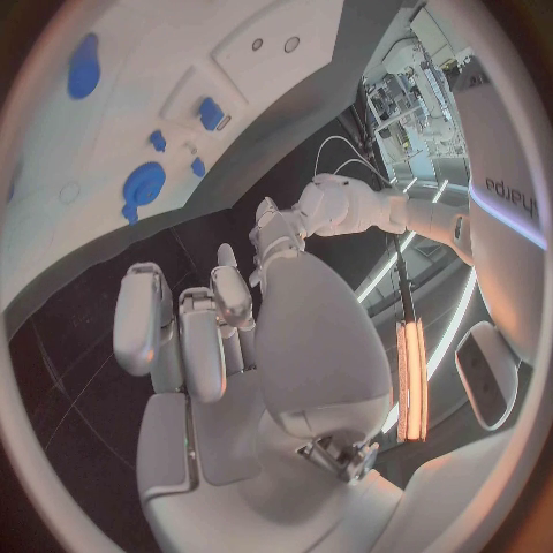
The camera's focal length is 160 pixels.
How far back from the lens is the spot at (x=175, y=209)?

0.30 meters

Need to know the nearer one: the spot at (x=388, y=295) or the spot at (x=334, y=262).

The spot at (x=334, y=262)

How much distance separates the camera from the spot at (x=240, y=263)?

1.07 meters

